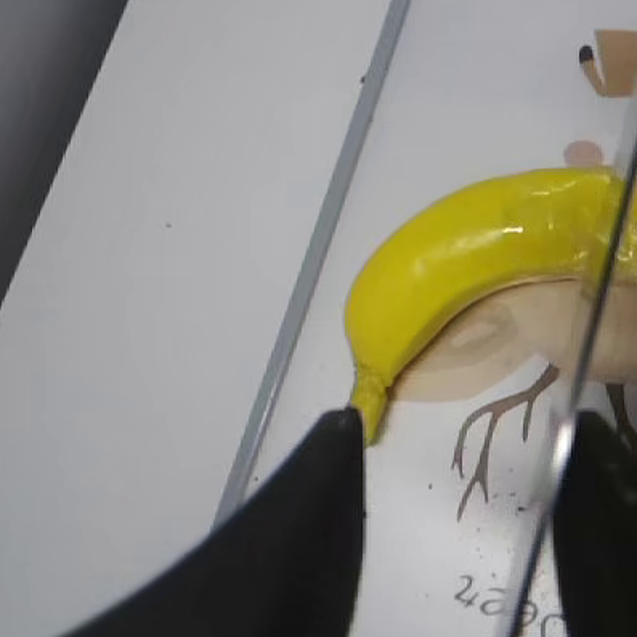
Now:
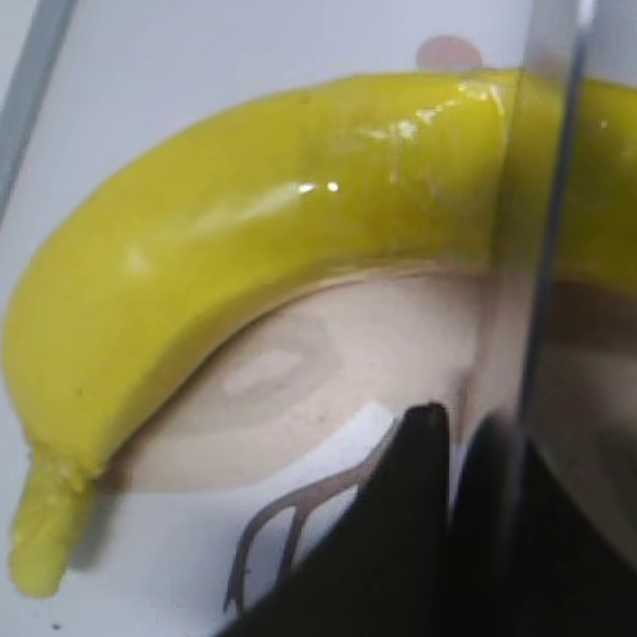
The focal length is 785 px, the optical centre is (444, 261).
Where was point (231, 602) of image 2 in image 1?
[455, 465]
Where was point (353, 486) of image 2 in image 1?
[525, 402]
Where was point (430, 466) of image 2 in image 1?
on the gripper
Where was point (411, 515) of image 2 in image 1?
on the gripper
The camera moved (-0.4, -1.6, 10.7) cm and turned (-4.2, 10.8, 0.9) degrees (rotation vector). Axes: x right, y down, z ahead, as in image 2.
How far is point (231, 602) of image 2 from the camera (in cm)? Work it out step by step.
Match in image 1: (455, 465)
Lens distortion: small
With the camera's turn undone = (455, 465) rotated by (4.2, -10.8, -0.9) degrees = (309, 408)
Shift in y = 408 - 602 = -194 px
Pixels from centre = 408 - 261 = 147 px
Depth = (focal length * move down - pixels from centre * move ahead) / shift = (785 * (-1.6) - 147 * 10.7) / (-194) = (-1256 - 1572.9) / (-194) = -2828.9 / (-194) = 14.6 cm
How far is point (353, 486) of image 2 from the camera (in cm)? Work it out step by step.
Match in image 1: (525, 402)
Lens distortion: small
With the camera's turn undone = (525, 402) rotated by (4.2, -10.8, -0.9) degrees = (378, 343)
Shift in y = 343 - 486 = -143 px
Pixels from centre = 343 - 261 = 82 px
Depth = (focal length * move down - pixels from centre * move ahead) / shift = (785 * (-1.6) - 82 * 10.7) / (-143) = (-1256 - 877.4) / (-143) = -2133.4 / (-143) = 14.9 cm
